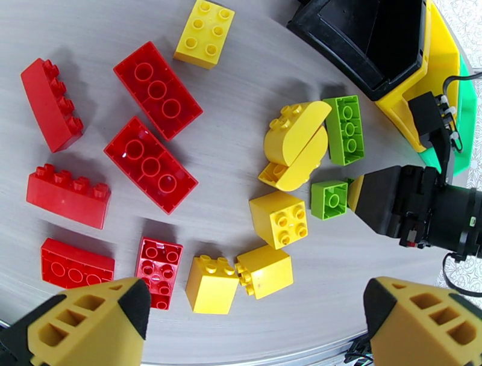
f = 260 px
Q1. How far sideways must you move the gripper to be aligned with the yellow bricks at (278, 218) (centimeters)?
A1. right by 2.0

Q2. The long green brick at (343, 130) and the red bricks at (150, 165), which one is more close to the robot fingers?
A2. red bricks

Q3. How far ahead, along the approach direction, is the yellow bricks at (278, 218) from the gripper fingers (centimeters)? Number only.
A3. 9.3

